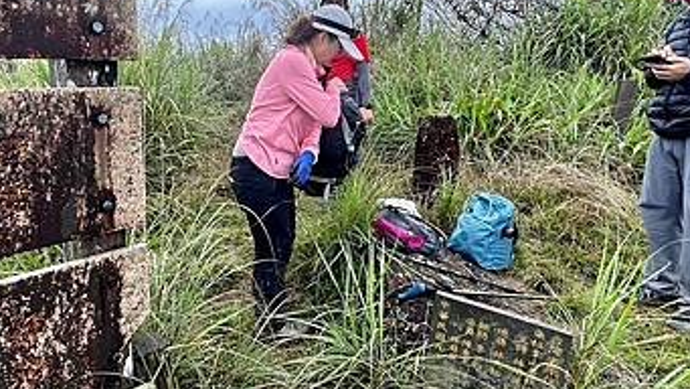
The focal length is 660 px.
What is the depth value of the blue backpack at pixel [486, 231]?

About 323.2 centimeters from the camera.

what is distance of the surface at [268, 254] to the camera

Around 288.3 centimeters.

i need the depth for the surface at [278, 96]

Roughly 279.1 centimeters.

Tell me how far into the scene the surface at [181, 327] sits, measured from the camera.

Estimated at 215.7 centimeters.

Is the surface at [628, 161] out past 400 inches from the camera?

No.

